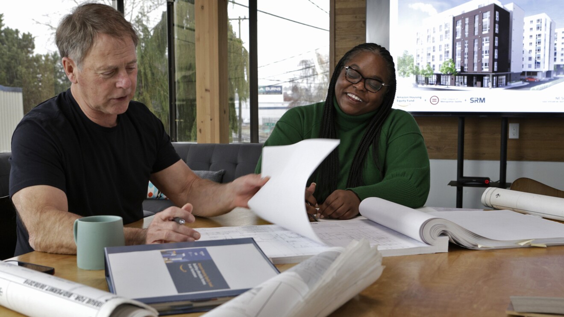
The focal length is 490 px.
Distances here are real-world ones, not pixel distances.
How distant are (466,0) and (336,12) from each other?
99cm

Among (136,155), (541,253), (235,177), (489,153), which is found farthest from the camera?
(489,153)

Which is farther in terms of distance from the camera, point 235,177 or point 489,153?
point 489,153

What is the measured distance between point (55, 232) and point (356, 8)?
3.35m

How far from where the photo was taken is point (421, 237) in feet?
3.20

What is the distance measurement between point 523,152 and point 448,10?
3.75 ft

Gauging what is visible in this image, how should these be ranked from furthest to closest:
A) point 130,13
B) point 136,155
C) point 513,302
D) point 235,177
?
point 130,13, point 235,177, point 136,155, point 513,302

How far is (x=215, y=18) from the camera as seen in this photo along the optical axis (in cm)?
388

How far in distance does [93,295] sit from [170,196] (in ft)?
3.45

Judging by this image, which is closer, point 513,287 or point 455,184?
point 513,287

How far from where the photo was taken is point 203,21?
12.8ft

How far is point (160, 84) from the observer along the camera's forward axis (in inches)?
179

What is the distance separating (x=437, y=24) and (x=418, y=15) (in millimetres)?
144

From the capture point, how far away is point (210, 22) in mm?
3887

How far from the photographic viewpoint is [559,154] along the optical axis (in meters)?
3.45

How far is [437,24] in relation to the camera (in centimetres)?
346

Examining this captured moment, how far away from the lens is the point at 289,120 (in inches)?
71.9

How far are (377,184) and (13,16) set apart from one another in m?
3.09

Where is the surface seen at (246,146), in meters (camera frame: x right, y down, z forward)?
(-0.23, -0.08, 3.09)

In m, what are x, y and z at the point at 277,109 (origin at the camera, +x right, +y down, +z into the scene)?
(-0.04, -0.43, 4.30)

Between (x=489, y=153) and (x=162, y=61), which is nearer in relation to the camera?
(x=489, y=153)

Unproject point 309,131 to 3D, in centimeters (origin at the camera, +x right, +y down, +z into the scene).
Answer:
(10, -10, 182)

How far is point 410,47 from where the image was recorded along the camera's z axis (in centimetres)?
351
